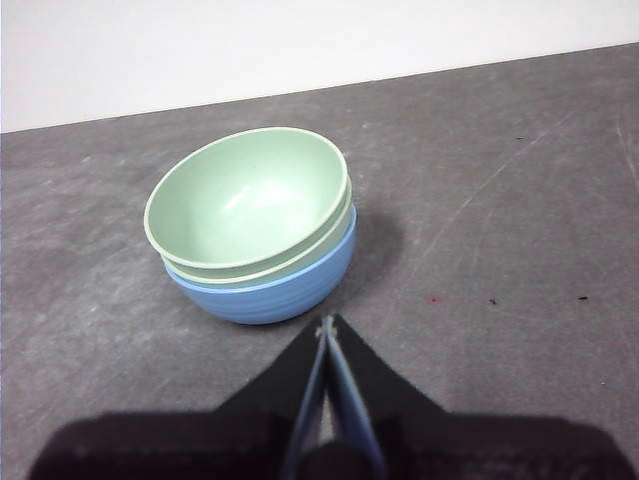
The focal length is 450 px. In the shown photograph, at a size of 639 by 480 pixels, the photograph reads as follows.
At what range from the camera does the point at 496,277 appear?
31.1cm

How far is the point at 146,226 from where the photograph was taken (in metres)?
0.283

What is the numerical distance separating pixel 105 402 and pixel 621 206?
393mm

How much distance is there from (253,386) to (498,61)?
0.708m

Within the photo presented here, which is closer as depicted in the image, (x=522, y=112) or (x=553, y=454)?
(x=553, y=454)

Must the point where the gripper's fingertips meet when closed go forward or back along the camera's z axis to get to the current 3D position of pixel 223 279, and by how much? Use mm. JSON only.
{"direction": "forward", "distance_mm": 127}

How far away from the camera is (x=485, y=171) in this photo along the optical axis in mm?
430

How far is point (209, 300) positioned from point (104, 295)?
0.156 m

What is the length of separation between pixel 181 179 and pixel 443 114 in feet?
1.180

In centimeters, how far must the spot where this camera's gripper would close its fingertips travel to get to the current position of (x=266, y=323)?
19.1

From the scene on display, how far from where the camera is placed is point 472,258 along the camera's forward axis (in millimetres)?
332

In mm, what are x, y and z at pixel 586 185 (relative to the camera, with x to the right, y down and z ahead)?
(217, -44, 380)

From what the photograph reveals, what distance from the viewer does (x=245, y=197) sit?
371 millimetres

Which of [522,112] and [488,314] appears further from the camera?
[522,112]

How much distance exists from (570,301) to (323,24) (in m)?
0.557

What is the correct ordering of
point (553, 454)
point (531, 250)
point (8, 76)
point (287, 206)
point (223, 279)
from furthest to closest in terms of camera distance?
point (8, 76) → point (287, 206) → point (531, 250) → point (223, 279) → point (553, 454)

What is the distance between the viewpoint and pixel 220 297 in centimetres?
26.6

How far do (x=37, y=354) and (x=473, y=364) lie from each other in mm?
306

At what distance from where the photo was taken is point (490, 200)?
38.9cm

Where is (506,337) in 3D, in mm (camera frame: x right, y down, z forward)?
(107, 59, 269)

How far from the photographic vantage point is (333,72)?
71.7 cm

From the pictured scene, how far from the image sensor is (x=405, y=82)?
0.686 meters

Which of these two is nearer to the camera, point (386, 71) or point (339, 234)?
point (339, 234)

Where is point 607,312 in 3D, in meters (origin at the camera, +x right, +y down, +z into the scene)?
(0.167, 0.044, 0.269)

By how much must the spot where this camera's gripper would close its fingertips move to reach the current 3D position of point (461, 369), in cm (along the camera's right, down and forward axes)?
(7.6, 4.8, 12.3)

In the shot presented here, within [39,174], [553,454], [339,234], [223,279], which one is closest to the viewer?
[553,454]

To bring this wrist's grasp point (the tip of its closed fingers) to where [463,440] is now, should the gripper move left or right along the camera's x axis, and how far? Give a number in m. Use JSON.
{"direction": "right", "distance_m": 0.016}
